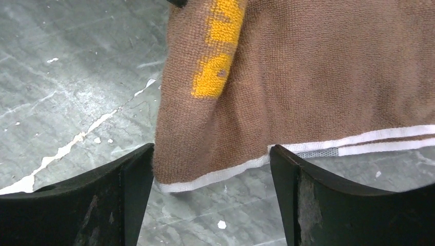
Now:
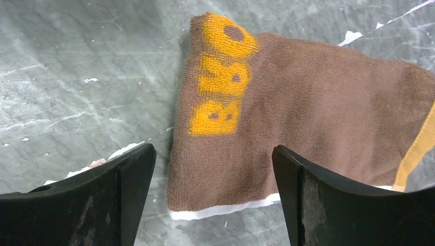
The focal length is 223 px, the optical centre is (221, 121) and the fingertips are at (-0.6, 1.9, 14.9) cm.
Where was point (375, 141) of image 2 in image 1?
[420, 61]
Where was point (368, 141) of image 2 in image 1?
[404, 62]
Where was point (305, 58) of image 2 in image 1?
out of view
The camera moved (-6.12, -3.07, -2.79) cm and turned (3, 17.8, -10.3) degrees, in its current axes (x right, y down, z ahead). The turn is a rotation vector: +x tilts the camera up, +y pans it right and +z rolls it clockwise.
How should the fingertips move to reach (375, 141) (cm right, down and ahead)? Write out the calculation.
In image 1: (420, 61)
Lens distortion: small
With the camera's turn undone = (420, 61) rotated by (-3, -17.8, 10.3) degrees = (324, 107)
Disparity in x = 324 - 375 = -51 px
Pixels from centre = 324 - 221 = 103 px
Depth = (focal length × move right - pixels from centre × move ahead) / disparity = (223 × (-6.12) - 103 × (-2.79)) / (-51) = (-1364.76 - (-287.37)) / (-51) = -1077.39 / (-51) = 21.1 cm
Right of the camera ≈ 14.8 cm
Down from the camera ≈ 1.9 cm
From the fingertips = (right, down, depth) - fingertips = (14.8, 1.9, 21.1) - (-0.6, 1.9, 14.9) = (15.4, 0.0, 6.2) cm
Is that point where the fingertips would close? no
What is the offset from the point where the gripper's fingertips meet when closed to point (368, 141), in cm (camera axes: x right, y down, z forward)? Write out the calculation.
In image 1: (404, 62)
Lens distortion: small
With the camera's turn undone = (404, 62) rotated by (-3, -17.8, 10.3) degrees = (313, 105)
Disparity in x = 313 - 368 = -55 px
Pixels from centre = 313 - 221 = 92 px
Depth = (focal length × move right - pixels from centre × move ahead) / disparity = (223 × (-6.12) - 92 × (-2.79)) / (-55) = (-1364.76 - (-256.68)) / (-55) = -1108.08 / (-55) = 20.1 cm
Right of the camera = (x - centre x) × depth / focal length = (368 - 221) × 20.1 / 223 = 13.2 cm
Down from the camera = (y - centre y) × depth / focal length = (141 - 121) × 20.1 / 223 = 1.8 cm
From the fingertips = (right, down, depth) - fingertips = (13.2, 1.8, 20.1) - (-0.6, 1.9, 14.9) = (13.8, -0.1, 5.2) cm
Is that point where the fingertips would close? no
